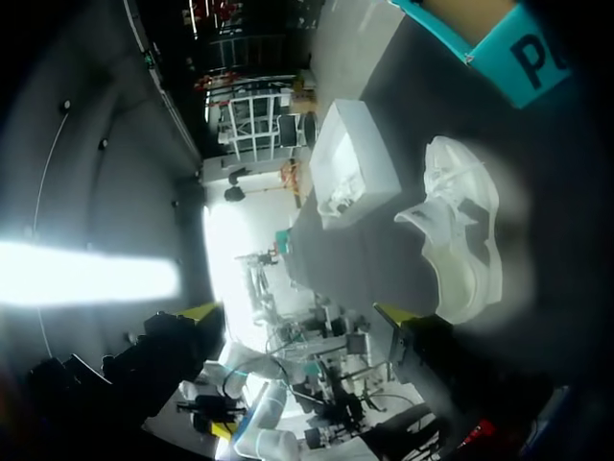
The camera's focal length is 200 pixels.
the point at (385, 200) or the shoe @ (460, 235) nearer to camera
The shoe @ (460, 235).
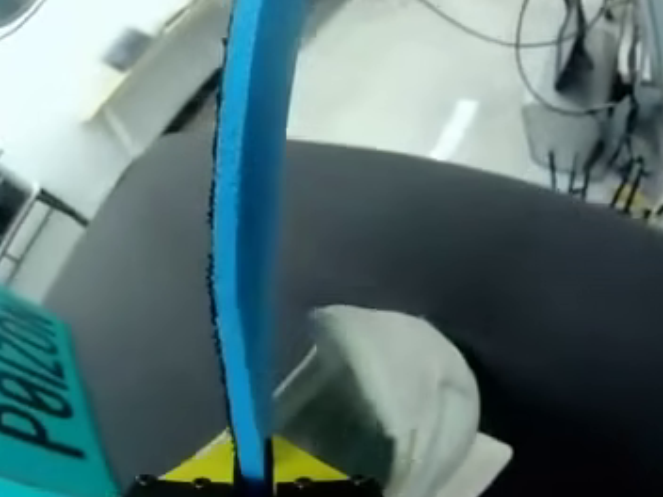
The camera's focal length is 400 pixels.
the point at (513, 479) or the insole @ (247, 166) nearer to camera
The insole @ (247, 166).
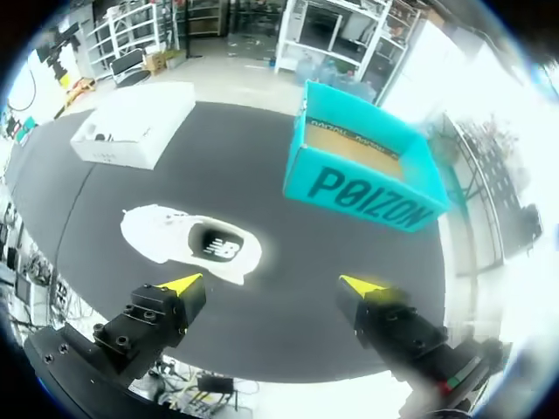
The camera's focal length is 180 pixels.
the point at (222, 166) or the point at (246, 78) nearer to camera
The point at (222, 166).
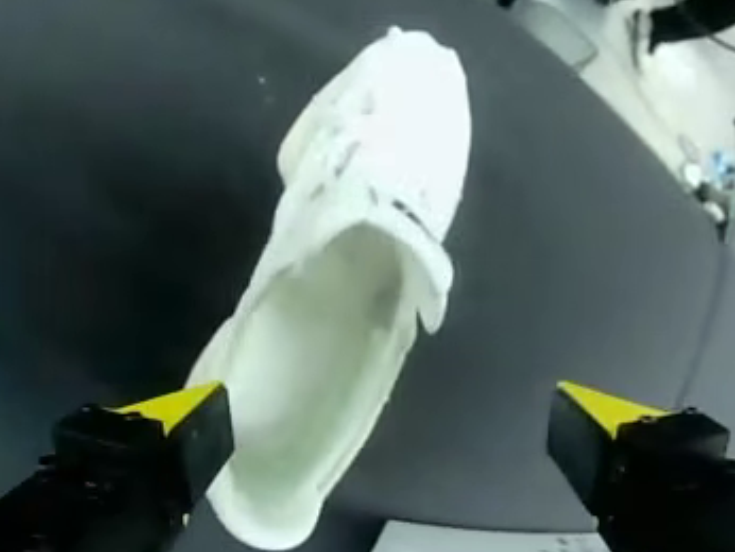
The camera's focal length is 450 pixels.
the point at (69, 136) or the shoe @ (343, 306) nearer to camera
The shoe @ (343, 306).
